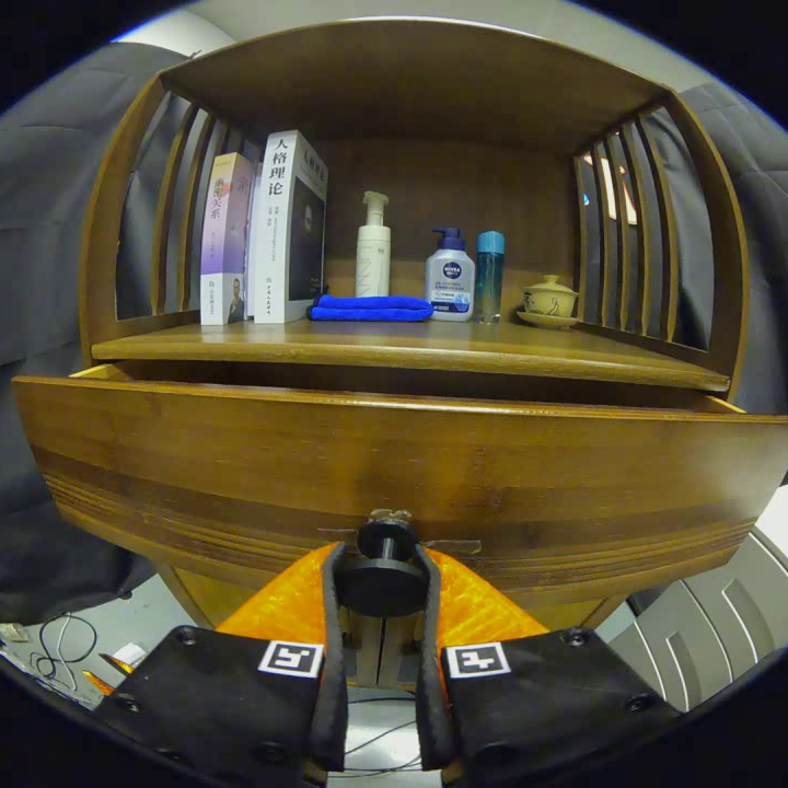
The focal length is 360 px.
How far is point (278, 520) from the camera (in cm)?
16.6
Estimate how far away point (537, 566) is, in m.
0.160
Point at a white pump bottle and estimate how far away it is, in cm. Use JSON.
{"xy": [372, 246], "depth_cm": 40.0}
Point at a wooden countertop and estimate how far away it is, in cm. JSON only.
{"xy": [424, 345], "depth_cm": 22.3}
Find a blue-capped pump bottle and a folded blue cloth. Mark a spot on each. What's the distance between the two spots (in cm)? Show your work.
Blue-capped pump bottle: pixel (451, 275), depth ≈ 39.6 cm
Folded blue cloth: pixel (371, 308), depth ≈ 37.3 cm
Offset across the image ≈ 11.0 cm
Depth offset = 39.6 - 37.3 = 2.3 cm
Total distance = sqrt(offset across the image^2 + depth offset^2) = sqrt(11.0^2 + 2.3^2) = 11.2 cm
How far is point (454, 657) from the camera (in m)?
0.062
